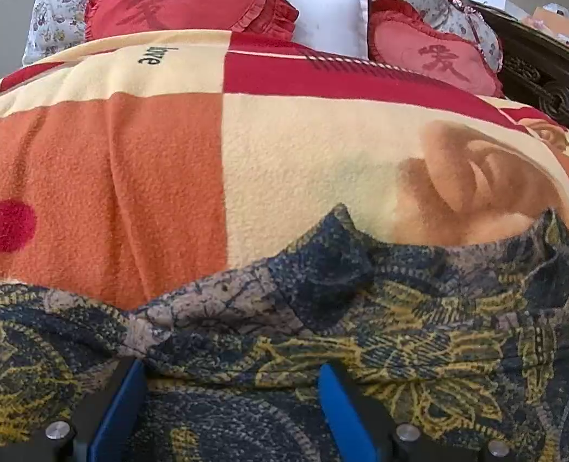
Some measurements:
(1) distance from camera to point (277, 302)? Roughly is fine.
Solution: 4 in.
(2) Guess how far point (187, 337) is from the lens. Roughly is fine.
Solution: 4 in.
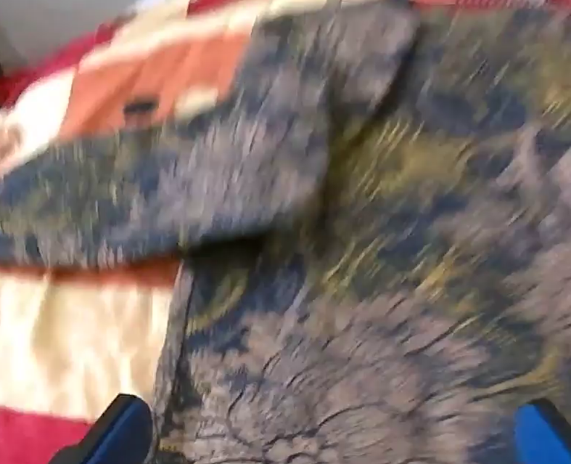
(3) distance from camera to point (400, 210)? Roughly is fine.
Solution: 10 in.
(4) Guess how far point (379, 81) is from the lens. Roughly is fine.
Solution: 12 in.
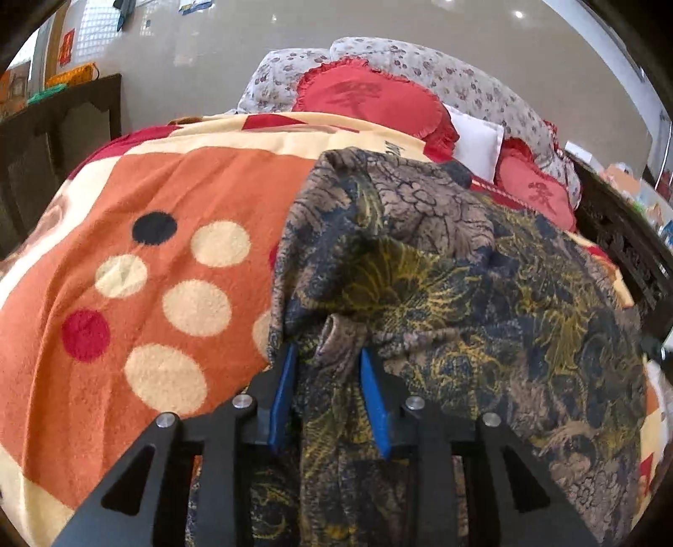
(5) distance from camera to point (260, 72)? Roughly is fine.
Solution: 22 in.
(6) Guess how far point (321, 439) is from the lens. Roughly is fine.
Solution: 3 in.
